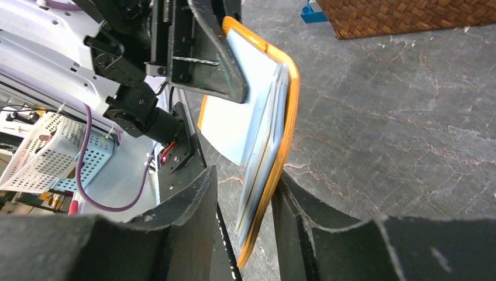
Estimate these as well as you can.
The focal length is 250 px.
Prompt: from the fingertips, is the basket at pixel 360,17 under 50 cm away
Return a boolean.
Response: true

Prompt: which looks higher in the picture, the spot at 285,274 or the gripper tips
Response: the gripper tips

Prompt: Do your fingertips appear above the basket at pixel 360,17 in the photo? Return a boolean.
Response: false

